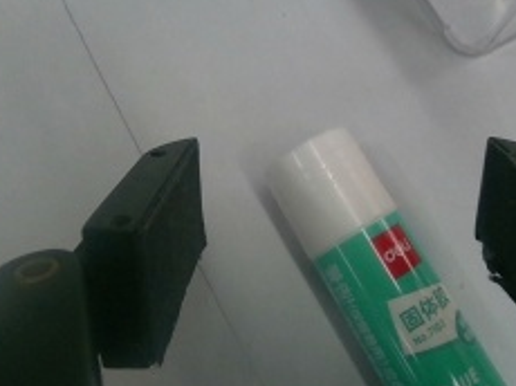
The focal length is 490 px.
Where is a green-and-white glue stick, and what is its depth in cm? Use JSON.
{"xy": [431, 364], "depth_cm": 10.7}
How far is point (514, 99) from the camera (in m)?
0.15
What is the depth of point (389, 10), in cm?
15.7
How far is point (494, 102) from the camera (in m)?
0.15
